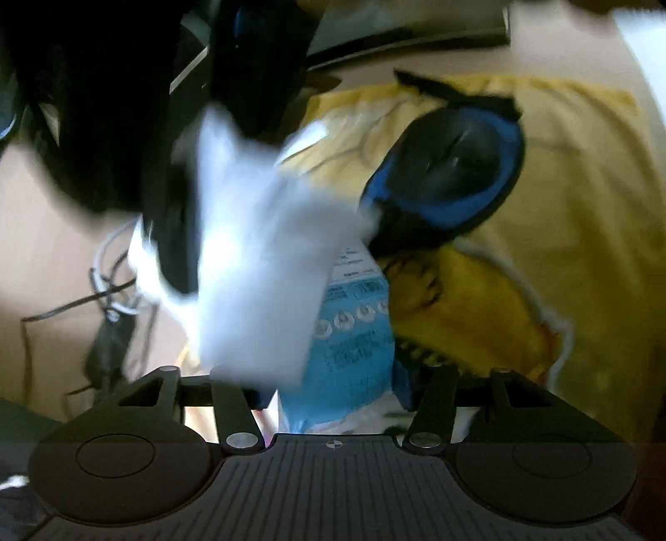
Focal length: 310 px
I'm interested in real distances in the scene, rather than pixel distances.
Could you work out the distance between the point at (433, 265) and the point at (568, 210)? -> Estimated: 9.1 centimeters.
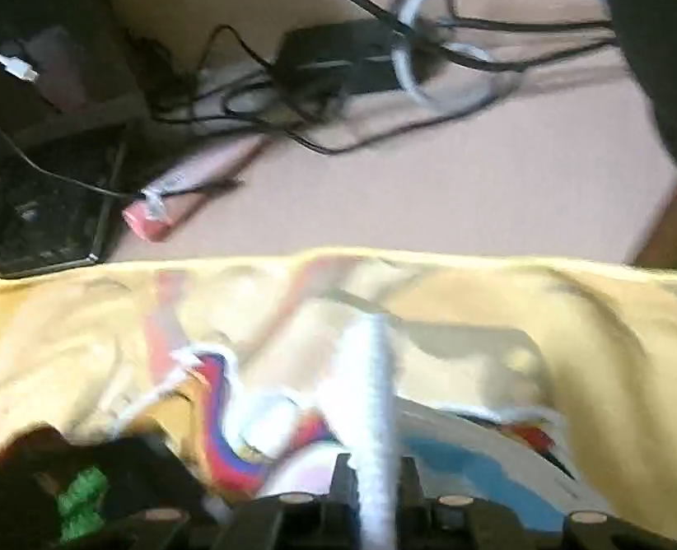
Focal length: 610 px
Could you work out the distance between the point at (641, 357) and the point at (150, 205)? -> Estimated: 32.7 centimeters.
